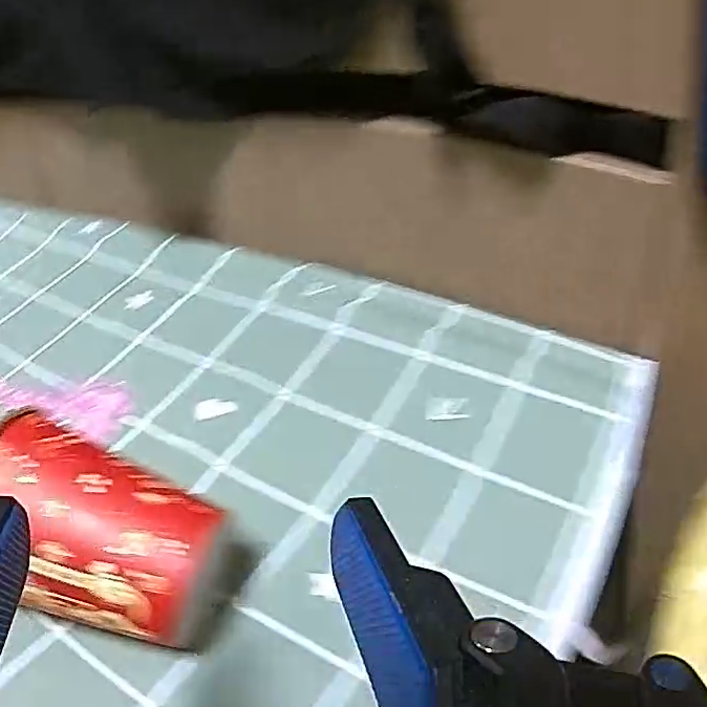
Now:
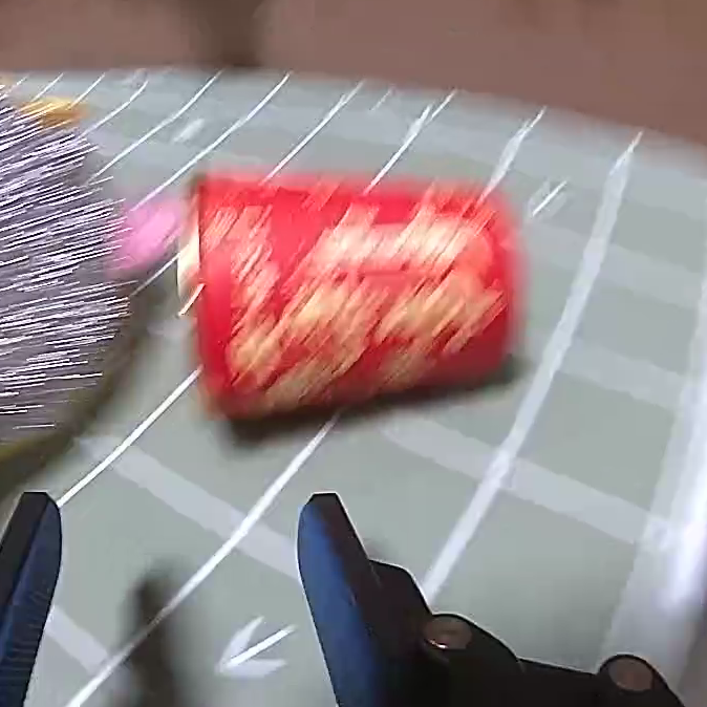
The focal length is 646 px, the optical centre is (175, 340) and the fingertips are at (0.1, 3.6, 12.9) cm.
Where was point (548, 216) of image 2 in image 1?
[453, 404]
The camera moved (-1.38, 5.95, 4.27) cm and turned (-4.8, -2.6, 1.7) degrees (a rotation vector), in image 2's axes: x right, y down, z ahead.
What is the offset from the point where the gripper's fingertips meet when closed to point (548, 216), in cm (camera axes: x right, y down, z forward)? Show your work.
Same point in image 1: (453, 404)
Lens distortion: too large to triangulate
Depth by eye ≈ 21.2 cm
Right of the camera ≈ 14.1 cm
Down from the camera ≈ -4.7 cm
From the fingertips = (right, down, depth) - fingertips = (14.1, -4.7, 21.2) - (0.1, 3.6, 12.9) = (14.0, -8.3, 8.3) cm
Between the fingers? no
